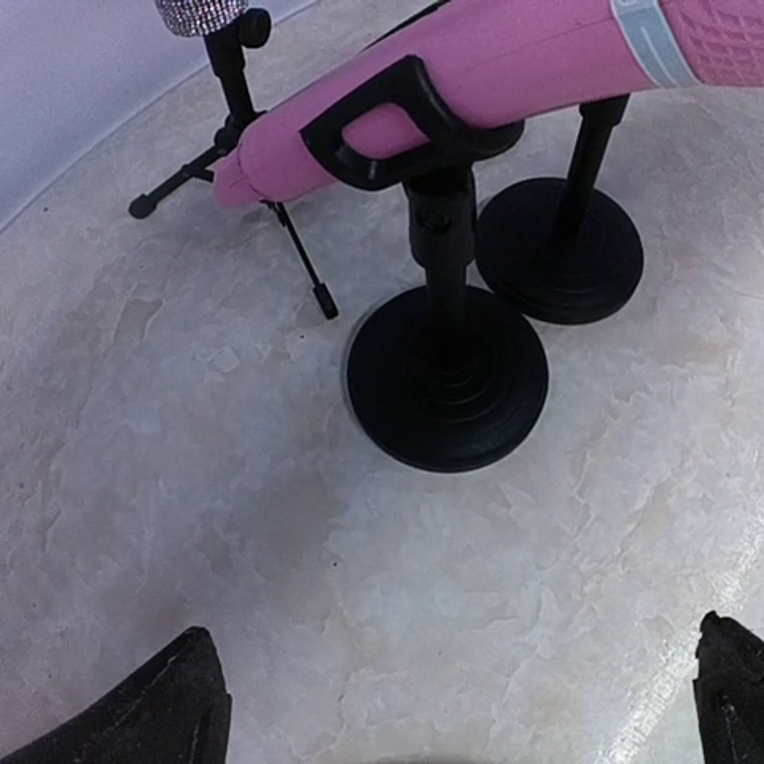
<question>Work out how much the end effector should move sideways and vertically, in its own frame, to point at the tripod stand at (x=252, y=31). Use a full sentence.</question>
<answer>To center the tripod stand at (x=252, y=31) on the tool axis, the gripper moves 10.0 cm to the left and 14.3 cm up.</answer>
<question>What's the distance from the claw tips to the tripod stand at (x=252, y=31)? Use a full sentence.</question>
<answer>The separation between the fingertips and the tripod stand at (x=252, y=31) measures 28.2 cm.</answer>
